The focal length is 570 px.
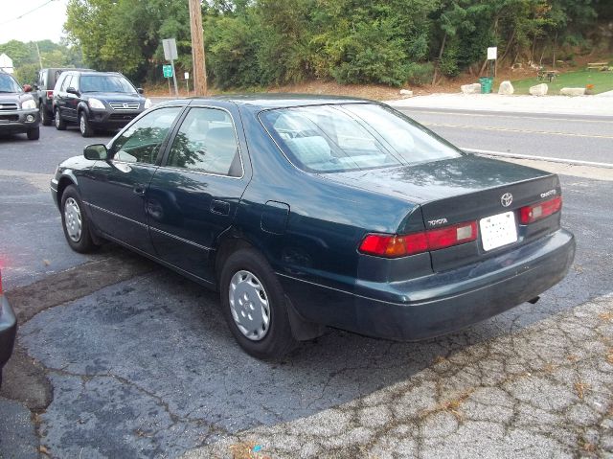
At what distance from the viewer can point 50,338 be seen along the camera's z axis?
3.76 m

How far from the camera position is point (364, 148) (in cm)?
354

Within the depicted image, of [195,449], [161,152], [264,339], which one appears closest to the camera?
[195,449]

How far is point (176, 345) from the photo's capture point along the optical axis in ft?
12.0

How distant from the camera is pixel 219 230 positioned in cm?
347

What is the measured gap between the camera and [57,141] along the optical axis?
14734mm

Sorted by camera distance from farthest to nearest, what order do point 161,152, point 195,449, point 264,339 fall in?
1. point 161,152
2. point 264,339
3. point 195,449

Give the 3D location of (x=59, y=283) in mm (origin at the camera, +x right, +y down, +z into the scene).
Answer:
(-2062, 448, 4754)

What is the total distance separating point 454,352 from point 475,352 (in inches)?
5.0

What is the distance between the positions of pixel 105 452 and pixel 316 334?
4.02 feet

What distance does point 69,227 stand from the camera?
5.53 metres

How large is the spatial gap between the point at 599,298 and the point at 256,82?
40.9 m

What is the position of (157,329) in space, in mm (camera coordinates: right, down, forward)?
(-1019, 681, 3889)

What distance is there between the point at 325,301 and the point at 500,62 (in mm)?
43644

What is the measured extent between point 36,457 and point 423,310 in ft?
6.21

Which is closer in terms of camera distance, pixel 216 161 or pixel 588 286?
pixel 216 161

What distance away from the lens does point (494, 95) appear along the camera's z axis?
30.9 metres

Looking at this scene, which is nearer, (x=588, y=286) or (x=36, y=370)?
(x=36, y=370)

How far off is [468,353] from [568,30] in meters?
46.3

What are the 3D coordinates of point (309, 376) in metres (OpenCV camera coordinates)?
(0.02, 0.84, 3.25)

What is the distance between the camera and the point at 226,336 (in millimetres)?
3760

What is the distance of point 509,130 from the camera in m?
14.9

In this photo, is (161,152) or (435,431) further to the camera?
(161,152)
